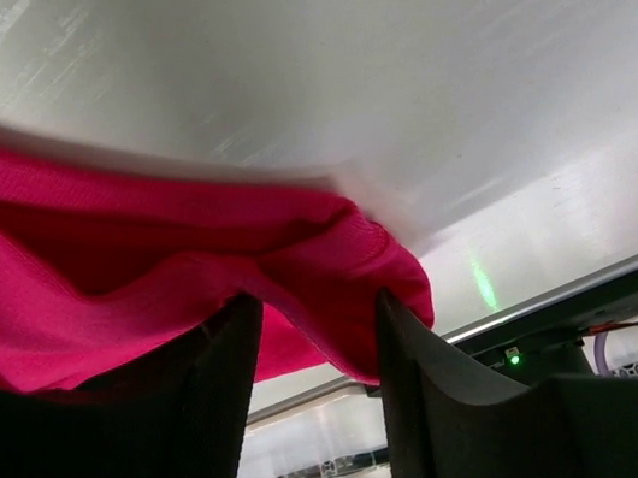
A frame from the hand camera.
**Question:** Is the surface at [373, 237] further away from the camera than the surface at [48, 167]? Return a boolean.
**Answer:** True

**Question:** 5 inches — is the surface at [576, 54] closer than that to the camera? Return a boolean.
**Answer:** True

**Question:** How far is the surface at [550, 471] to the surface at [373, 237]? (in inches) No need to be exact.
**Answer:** 4 inches

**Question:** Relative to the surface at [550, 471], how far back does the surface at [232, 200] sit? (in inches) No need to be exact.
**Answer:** 3 inches

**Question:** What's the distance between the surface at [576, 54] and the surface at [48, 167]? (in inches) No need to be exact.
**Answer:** 4 inches

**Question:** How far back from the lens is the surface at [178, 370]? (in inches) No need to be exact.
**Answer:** 3 inches

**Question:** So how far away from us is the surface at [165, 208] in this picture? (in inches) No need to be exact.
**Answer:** 4 inches

